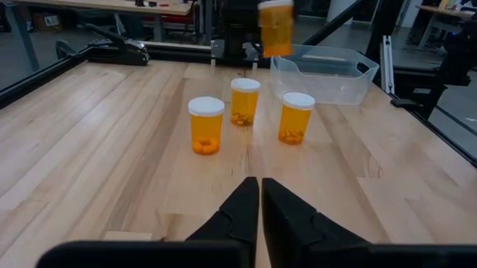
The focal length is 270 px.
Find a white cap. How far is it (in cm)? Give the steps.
Position in the image: (300, 101)
Endpoints: (282, 97), (314, 104)
Size in the image = √((314 - 282)² + (104 - 97)²) = 33 px
Real size ≈ 4.5 cm
Depth = focal length × real size / size in the image = 270 × 4.5 / 33 = 36.8 cm
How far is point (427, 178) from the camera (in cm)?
36.7
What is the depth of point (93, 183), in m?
0.303
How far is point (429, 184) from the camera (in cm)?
35.4
